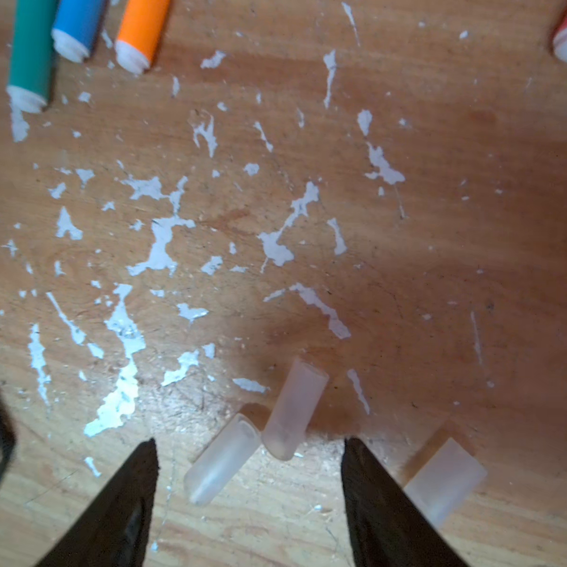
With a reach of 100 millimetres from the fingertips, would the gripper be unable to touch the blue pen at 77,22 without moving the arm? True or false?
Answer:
True.
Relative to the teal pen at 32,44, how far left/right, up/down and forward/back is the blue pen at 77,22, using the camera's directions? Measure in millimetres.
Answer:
22 millimetres right / 7 millimetres up / 3 millimetres back.
